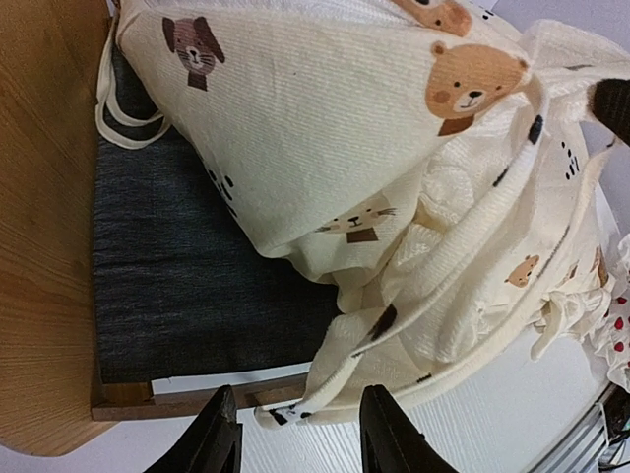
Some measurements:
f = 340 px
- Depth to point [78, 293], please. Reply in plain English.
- 186 millimeters or so.
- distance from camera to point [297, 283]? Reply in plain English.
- Approximately 248 millimeters.
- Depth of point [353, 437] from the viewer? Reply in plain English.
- That's 277 millimeters.
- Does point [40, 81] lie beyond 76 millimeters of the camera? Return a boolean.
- True
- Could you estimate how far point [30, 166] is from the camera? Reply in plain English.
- Somewhere near 142 millimeters.
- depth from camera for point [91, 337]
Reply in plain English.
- The depth is 190 millimeters.
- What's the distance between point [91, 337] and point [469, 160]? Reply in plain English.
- About 243 millimeters, straight-line.
